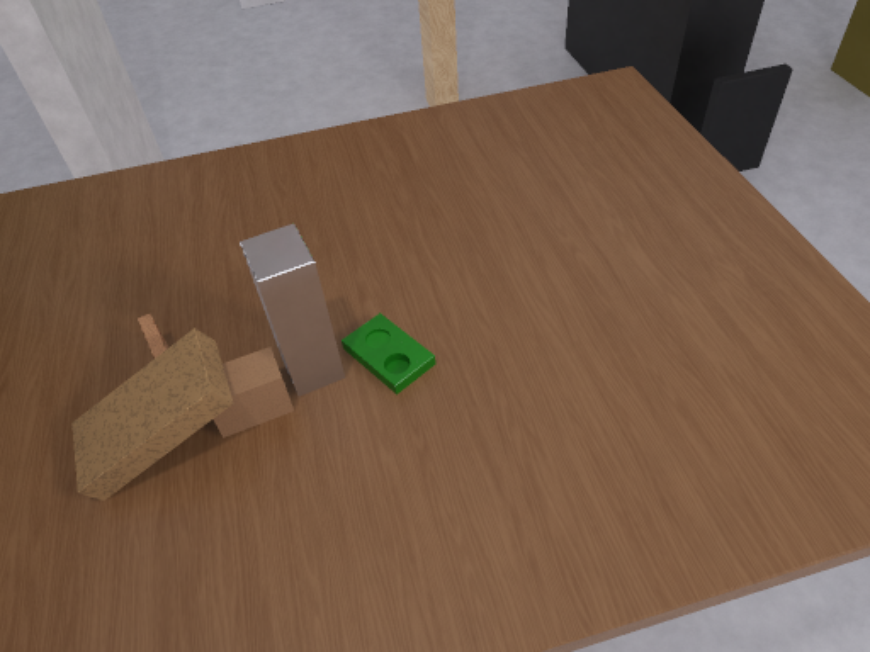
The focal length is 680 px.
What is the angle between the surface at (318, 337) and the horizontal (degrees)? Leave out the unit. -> 90
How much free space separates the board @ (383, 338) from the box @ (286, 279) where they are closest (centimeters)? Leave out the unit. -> 1.2
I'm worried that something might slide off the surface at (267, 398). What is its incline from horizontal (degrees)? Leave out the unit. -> 90
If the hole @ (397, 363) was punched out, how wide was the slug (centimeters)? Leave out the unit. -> 2.7
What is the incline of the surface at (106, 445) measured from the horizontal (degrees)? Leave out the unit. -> 25
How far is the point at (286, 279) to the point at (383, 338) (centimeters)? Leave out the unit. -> 16.7
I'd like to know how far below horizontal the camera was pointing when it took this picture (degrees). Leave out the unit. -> 48
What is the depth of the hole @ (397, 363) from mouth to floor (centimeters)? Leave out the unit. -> 1.1
